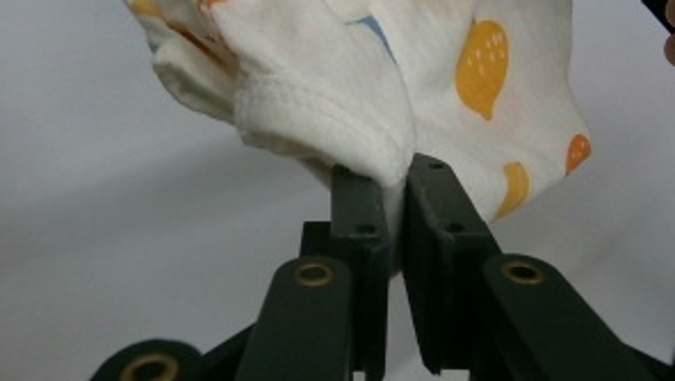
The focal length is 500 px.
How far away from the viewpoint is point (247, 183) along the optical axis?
0.256m

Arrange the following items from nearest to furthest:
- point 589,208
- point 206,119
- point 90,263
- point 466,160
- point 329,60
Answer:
point 329,60, point 466,160, point 90,263, point 206,119, point 589,208

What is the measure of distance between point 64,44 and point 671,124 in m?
0.479

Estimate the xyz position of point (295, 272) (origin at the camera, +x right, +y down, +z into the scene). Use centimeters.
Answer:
(-0.6, 1.2, 7.2)

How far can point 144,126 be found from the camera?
24.8 cm

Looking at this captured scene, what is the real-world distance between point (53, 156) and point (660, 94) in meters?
0.492

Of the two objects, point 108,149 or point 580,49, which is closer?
point 108,149

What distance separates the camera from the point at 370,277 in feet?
0.255

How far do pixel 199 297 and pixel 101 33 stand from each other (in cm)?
15.0

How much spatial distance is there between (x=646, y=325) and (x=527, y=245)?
96 millimetres

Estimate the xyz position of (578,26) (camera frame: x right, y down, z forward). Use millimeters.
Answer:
(225, -153, 448)

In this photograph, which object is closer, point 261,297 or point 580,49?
point 261,297

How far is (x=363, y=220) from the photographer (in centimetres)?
8.2

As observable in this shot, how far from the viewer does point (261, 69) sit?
0.280 feet

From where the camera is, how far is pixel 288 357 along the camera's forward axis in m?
0.056

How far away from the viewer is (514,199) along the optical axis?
0.493 ft

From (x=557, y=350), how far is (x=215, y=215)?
0.205m

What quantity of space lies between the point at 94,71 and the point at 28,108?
0.118ft

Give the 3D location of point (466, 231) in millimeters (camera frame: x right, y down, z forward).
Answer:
(20, 6, 77)

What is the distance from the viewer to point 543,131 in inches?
6.62

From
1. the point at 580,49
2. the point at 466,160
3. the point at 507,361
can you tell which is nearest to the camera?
the point at 507,361

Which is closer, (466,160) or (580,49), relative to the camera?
(466,160)

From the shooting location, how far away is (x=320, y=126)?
8.3 centimetres
